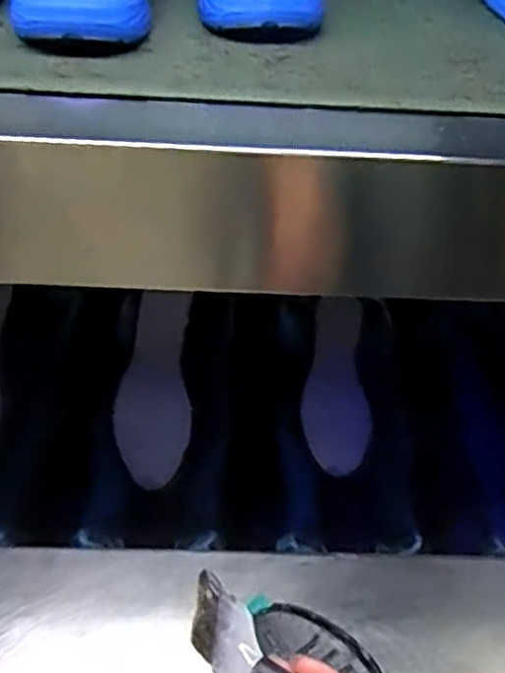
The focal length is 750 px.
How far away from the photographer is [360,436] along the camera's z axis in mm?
747

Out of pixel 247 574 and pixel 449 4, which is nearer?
pixel 449 4

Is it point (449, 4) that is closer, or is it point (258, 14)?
point (258, 14)

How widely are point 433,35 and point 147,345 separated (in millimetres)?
406

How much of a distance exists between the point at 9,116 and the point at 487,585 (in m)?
0.52

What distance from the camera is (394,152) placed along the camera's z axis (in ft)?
1.13

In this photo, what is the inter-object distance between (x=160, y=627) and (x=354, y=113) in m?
0.42

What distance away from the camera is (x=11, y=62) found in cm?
38.4

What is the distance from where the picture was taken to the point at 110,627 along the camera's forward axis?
60.0 centimetres

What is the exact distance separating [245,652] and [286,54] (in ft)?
1.07

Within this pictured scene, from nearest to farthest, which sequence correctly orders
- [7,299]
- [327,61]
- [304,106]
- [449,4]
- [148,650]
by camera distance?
1. [304,106]
2. [327,61]
3. [449,4]
4. [148,650]
5. [7,299]

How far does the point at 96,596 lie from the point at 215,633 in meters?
0.24

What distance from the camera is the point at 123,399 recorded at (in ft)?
2.35

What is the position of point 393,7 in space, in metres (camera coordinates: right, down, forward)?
(0.096, -0.225, 0.486)

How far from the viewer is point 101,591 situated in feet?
2.01

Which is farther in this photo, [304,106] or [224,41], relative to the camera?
[224,41]

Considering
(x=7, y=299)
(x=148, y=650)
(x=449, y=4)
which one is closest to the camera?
(x=449, y=4)

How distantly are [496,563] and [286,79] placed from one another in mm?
446

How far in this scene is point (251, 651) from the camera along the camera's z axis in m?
0.39

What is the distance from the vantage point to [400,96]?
398mm

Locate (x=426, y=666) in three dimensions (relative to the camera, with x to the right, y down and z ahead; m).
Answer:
(0.132, 0.246, 0.591)

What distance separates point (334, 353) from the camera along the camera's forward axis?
75.0 centimetres

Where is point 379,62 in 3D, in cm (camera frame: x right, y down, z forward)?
(7.5, -16.2, 42.5)
